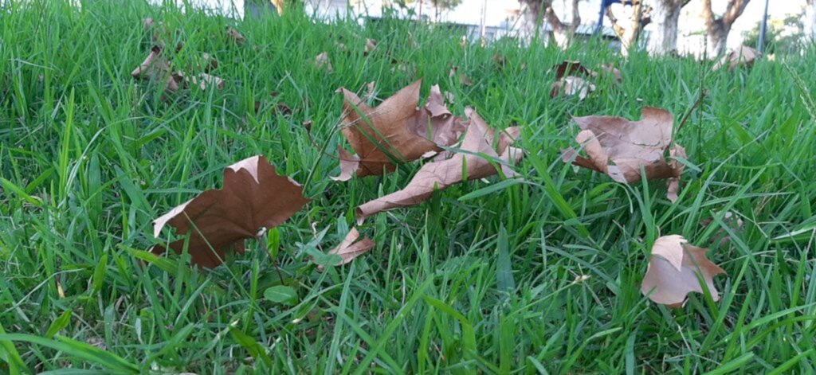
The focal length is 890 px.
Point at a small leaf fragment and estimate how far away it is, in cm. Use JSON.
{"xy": [678, 271], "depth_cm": 74.5}
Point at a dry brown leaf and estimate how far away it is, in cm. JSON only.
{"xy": [453, 167], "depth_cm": 83.7}
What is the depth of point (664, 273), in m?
0.745
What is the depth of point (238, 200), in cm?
72.6
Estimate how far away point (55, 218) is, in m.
0.806
